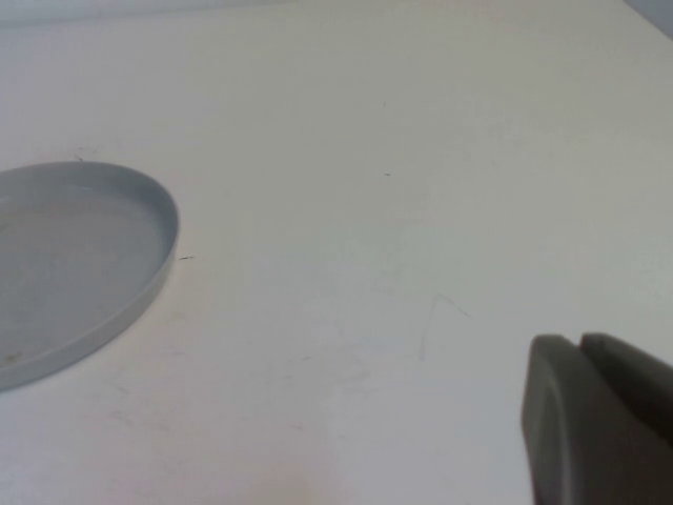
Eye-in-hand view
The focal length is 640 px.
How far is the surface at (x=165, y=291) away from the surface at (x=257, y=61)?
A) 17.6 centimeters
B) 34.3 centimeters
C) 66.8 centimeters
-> B
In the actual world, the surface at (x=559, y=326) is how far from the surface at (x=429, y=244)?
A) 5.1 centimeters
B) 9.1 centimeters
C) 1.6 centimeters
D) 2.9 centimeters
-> B
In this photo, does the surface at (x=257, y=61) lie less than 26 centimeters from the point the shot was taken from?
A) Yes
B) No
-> B
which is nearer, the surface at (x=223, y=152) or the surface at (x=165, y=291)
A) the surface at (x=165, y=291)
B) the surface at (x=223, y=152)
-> A
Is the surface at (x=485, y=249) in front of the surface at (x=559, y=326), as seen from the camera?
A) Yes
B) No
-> B
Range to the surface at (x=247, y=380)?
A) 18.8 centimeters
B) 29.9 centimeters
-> B
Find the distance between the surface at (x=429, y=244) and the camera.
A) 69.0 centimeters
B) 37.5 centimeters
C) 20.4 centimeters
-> B
